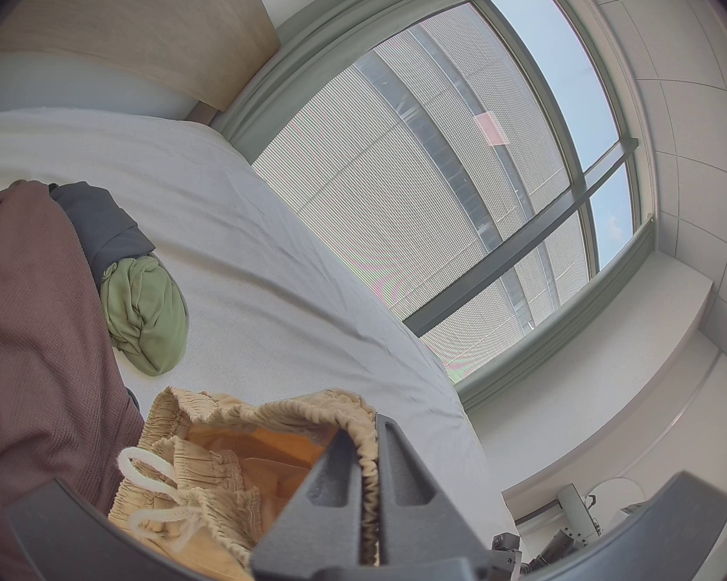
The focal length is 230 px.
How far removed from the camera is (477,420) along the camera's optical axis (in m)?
1.739

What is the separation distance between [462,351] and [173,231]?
5.948ft

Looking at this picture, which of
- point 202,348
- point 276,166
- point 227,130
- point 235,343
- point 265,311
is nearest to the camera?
point 202,348

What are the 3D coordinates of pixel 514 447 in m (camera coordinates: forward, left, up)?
(1.398, -1.239, -1.271)

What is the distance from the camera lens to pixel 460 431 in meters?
0.847

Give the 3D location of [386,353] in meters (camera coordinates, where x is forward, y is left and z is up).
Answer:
(0.767, -0.079, -0.216)

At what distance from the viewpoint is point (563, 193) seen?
4.085 ft

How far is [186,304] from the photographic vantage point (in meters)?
0.231

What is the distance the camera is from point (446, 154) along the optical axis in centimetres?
110.3

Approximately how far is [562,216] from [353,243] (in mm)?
1406

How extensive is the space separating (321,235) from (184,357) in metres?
1.081

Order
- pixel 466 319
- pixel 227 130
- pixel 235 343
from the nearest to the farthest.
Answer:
pixel 235 343
pixel 227 130
pixel 466 319

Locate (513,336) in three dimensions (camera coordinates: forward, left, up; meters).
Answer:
(1.651, -1.236, -0.371)

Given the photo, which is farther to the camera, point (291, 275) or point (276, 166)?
point (276, 166)

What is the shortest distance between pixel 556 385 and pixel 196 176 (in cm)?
254.1

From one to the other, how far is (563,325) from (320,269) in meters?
1.963

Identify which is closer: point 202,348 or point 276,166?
point 202,348

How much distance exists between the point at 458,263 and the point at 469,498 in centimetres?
126.9

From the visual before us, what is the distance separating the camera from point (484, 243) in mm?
1378

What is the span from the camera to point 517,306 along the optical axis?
4.997 feet

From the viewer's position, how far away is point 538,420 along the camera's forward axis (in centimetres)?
140.9

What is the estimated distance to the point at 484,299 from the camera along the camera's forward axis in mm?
1451

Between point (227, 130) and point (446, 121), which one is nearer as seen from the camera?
point (227, 130)
